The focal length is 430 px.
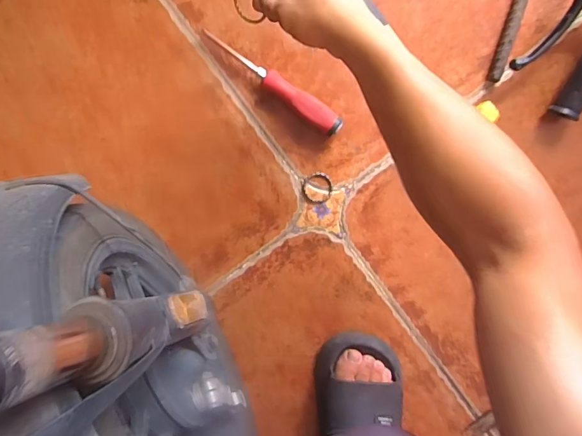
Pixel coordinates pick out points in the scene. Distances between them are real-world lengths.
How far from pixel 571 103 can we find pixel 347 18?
1.157ft

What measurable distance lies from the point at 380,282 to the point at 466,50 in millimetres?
321

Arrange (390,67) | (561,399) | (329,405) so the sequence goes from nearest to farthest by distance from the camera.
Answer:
(561,399) → (390,67) → (329,405)

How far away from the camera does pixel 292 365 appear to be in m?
0.619

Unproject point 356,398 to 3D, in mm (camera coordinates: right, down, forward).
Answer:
(85, 239, 573)

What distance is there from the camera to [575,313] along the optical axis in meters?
0.270

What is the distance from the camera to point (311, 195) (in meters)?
0.581

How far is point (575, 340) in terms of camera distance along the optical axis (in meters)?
0.253

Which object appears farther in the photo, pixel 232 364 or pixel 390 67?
pixel 232 364

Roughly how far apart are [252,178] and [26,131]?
30.2 centimetres

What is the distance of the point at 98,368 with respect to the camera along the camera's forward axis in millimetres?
218

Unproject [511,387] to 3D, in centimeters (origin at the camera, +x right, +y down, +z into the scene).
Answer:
(12.2, 9.5, 24.8)

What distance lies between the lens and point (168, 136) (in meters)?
0.553

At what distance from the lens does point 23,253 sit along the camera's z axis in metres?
0.255

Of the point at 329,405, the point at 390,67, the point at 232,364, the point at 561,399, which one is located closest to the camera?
the point at 561,399

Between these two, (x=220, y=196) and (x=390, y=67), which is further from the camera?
(x=220, y=196)

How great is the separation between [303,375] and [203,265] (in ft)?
0.720

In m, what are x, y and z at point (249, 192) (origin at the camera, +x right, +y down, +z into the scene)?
(-0.057, -0.035, 0.577)

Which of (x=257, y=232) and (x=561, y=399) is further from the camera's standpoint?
(x=257, y=232)

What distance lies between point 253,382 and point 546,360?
17.52 inches

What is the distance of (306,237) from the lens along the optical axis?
1.937 feet

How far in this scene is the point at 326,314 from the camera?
1.977ft

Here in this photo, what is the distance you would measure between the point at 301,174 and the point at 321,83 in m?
0.120
